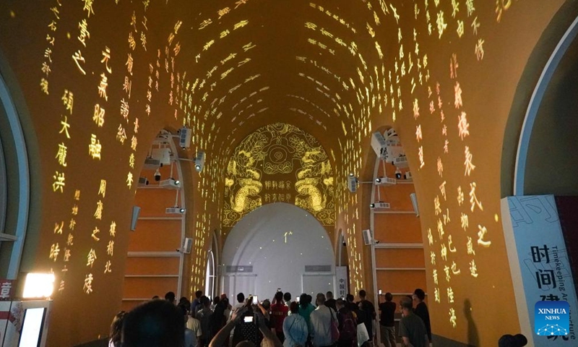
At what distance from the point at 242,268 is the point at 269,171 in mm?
3837

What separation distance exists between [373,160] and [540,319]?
260 inches

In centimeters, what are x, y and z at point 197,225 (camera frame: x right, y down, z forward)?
(-240, 136, 1090)

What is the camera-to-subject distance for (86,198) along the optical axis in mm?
4547

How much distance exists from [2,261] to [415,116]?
5.11m

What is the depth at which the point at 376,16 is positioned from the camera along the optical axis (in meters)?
7.37

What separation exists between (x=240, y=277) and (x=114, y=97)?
11528mm

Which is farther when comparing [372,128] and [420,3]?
[372,128]

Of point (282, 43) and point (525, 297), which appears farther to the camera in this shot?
point (282, 43)

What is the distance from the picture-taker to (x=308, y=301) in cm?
517

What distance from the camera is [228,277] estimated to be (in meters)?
15.6

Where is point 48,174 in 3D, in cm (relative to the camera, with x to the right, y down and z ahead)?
(-214, 1, 369)

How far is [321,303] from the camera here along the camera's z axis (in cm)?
500

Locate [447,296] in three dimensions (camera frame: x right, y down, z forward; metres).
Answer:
(1.90, 1.47, 4.96)

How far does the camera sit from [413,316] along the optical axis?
4.30m

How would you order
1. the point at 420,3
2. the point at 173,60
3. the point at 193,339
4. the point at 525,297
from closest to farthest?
the point at 525,297
the point at 193,339
the point at 420,3
the point at 173,60

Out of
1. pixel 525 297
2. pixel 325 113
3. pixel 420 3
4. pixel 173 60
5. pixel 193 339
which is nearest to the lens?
pixel 525 297

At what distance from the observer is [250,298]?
10.1 ft

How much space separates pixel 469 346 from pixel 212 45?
25.6 feet

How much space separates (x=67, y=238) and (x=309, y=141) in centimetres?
1274

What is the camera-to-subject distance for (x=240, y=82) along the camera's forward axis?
12.0 meters

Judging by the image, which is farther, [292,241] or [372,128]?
[292,241]

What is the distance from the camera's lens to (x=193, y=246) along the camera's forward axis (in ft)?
34.6
